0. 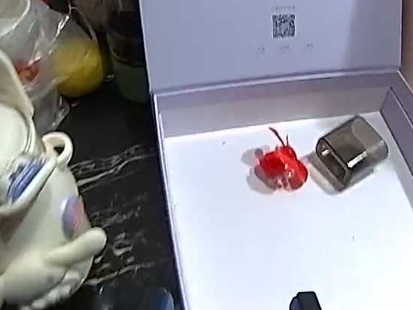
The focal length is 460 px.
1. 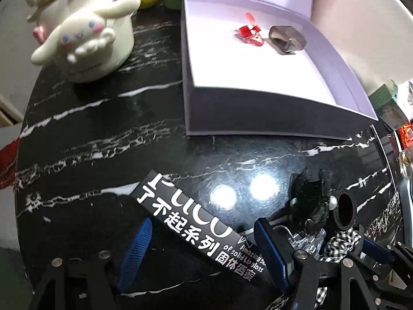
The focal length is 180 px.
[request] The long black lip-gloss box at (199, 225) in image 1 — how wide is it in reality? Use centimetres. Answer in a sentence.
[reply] The long black lip-gloss box at (199, 225) in image 1 has a width of 2.7cm.
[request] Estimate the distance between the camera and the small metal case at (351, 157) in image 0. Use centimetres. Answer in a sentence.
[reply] The camera sees the small metal case at (351, 157) in image 0 at a depth of 36.3cm.
